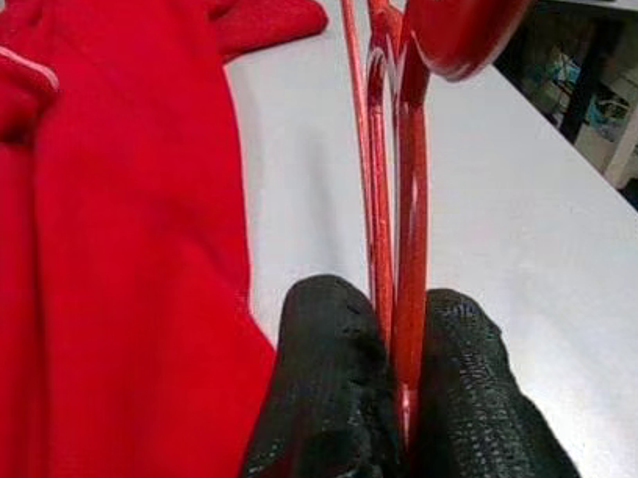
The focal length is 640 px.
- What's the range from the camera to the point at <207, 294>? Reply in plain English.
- The estimated depth of the point at <207, 294> from the camera is 190 mm.
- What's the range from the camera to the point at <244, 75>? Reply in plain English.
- The estimated depth of the point at <244, 75> from the camera is 440 mm.
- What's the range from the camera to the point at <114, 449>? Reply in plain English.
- The estimated depth of the point at <114, 449> from the camera is 135 mm.
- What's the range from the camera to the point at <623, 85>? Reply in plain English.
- The estimated depth of the point at <623, 85> from the camera is 959 mm.
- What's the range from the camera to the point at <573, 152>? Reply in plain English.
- The estimated depth of the point at <573, 152> from the camera is 408 mm.
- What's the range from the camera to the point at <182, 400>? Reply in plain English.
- The estimated depth of the point at <182, 400> from the camera is 155 mm.
